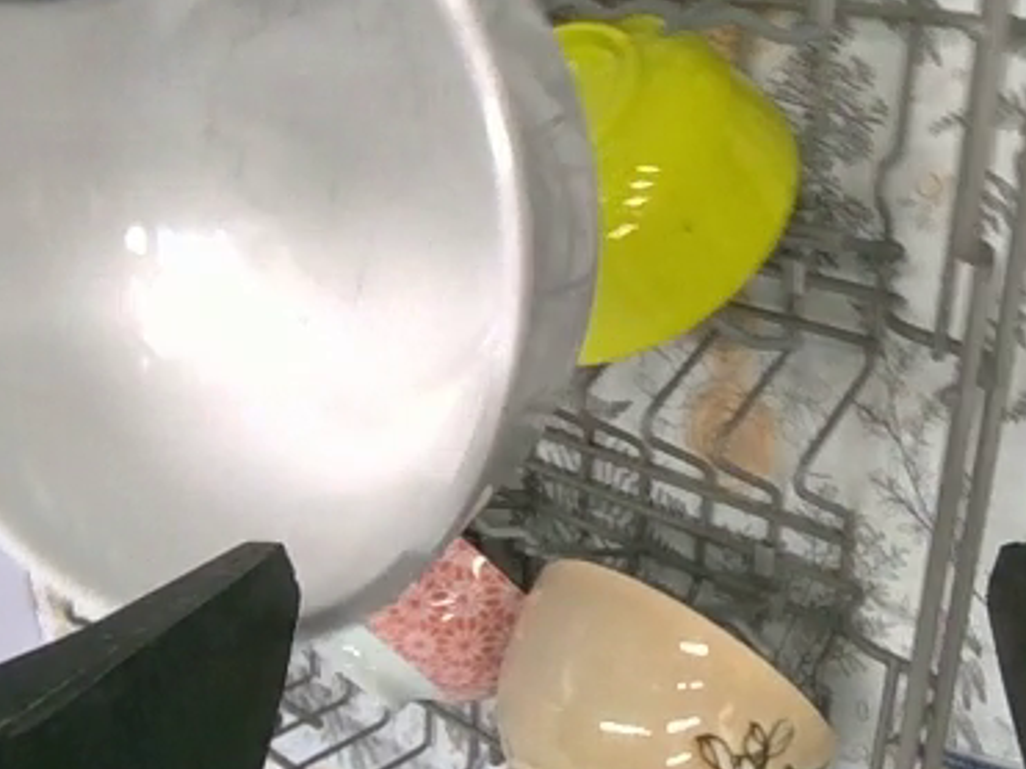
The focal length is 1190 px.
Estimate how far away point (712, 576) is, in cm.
43.7
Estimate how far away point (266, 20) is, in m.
0.175
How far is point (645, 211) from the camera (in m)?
0.318
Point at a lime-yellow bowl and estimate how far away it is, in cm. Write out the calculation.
Position in the image: (692, 136)
Edges: (672, 34), (694, 323)
Apparent size = sqrt((694 - 672)^2 + (323 - 34)^2) = 290 px
Real size ≈ 8.1 cm
Distance from the camera = focal length * real size / apparent size = 1190 * 8.1 / 290 = 33.2 cm
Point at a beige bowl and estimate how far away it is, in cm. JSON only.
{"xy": [667, 742], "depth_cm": 35.0}
